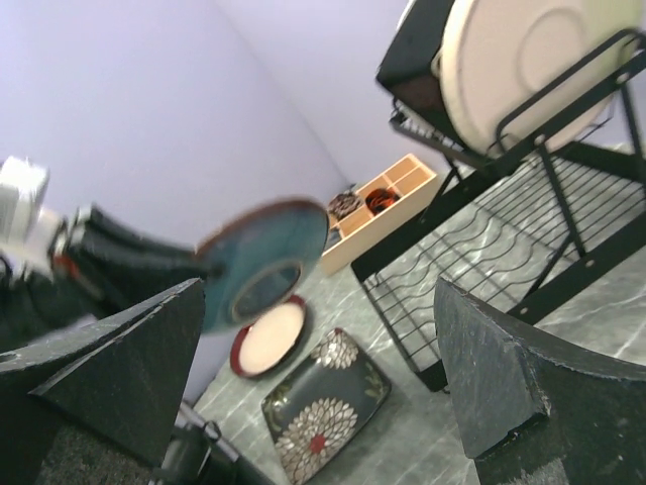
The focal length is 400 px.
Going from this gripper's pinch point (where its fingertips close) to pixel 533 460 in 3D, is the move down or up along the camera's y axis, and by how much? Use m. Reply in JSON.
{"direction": "down", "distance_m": 0.023}

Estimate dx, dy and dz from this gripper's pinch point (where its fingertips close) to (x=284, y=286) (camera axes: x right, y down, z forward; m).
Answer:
(-0.047, 0.032, 0.289)

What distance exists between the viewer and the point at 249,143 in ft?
3.180

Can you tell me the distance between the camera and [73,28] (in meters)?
0.733

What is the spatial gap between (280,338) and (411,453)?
0.379 meters

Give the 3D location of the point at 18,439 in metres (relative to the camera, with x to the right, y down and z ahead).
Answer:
(-0.051, 0.032, 0.064)

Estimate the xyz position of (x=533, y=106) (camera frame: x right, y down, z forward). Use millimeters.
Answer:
(193, -128, 376)

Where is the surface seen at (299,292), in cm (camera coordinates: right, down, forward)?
(-7.2, 11.7, 89.6)

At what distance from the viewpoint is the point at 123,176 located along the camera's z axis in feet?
2.591

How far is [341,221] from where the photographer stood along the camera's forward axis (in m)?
0.895

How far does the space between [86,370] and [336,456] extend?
54.6 centimetres

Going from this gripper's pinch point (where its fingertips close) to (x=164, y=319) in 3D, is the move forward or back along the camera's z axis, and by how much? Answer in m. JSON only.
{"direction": "back", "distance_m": 0.034}

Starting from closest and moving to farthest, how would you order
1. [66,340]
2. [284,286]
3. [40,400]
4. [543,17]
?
[40,400] < [66,340] < [543,17] < [284,286]

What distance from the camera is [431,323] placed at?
23.64 inches

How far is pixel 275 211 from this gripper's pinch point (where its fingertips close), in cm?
23.5

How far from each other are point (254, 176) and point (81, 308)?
2.301 ft

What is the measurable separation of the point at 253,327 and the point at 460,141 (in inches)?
25.28

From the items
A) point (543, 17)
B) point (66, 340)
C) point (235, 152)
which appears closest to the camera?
point (66, 340)

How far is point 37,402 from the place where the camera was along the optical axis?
0.220 ft

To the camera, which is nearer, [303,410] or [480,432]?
[480,432]

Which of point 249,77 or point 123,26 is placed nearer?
point 123,26

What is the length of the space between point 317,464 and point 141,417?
50.9 centimetres

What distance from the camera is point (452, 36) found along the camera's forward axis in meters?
0.334

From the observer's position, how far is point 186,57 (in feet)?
2.849

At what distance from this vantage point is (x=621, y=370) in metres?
0.067

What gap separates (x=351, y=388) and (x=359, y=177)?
67.0 centimetres

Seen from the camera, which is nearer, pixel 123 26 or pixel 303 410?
pixel 303 410
